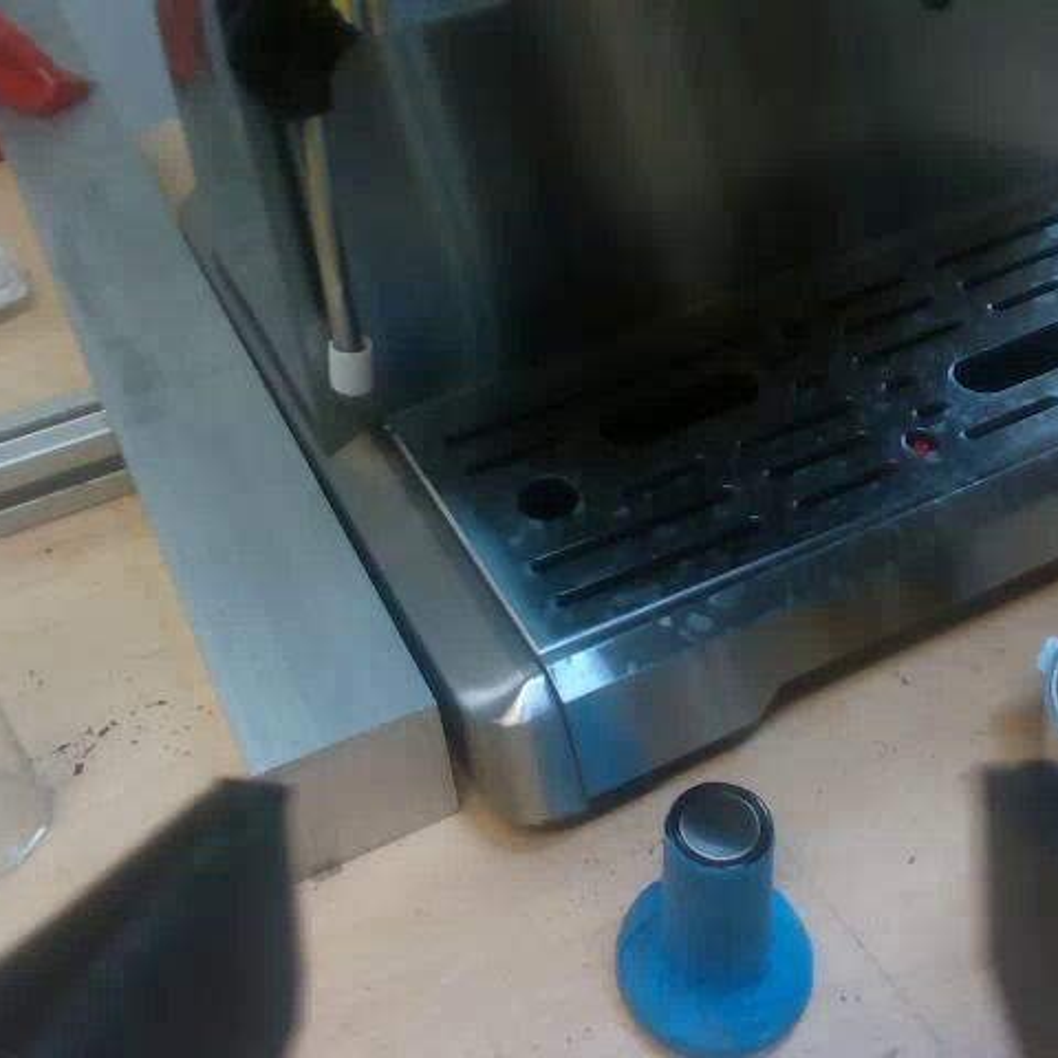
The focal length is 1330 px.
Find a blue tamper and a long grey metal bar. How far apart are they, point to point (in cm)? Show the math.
Blue tamper: pixel (715, 915), depth ≈ 31.0 cm
Long grey metal bar: pixel (230, 508), depth ≈ 41.6 cm
Gap across the image ≈ 17.3 cm
Depth gap = 41.6 − 31.0 = 10.6 cm
Distance = √(gap across the image² + depth gap²) = √(17.3² + 10.6²) = 20.3 cm
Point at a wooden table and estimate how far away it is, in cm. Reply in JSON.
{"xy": [913, 750], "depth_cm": 40.0}
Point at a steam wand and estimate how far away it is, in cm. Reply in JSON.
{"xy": [333, 243], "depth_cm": 37.3}
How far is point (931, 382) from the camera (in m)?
0.430
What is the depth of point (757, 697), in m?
0.385
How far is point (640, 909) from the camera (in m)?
0.355
